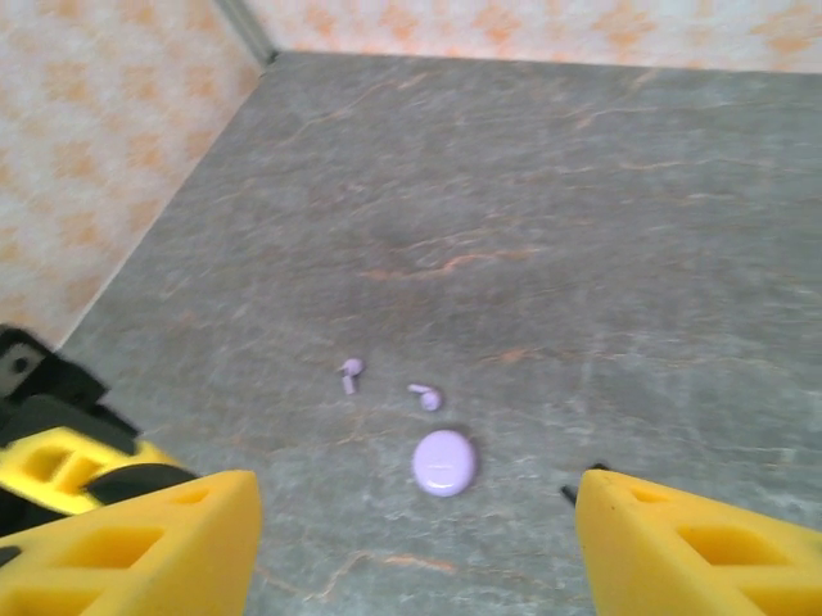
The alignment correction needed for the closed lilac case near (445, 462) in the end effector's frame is 21 mm right and 200 mm down.
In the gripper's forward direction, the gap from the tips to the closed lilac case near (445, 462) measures 218 mm.
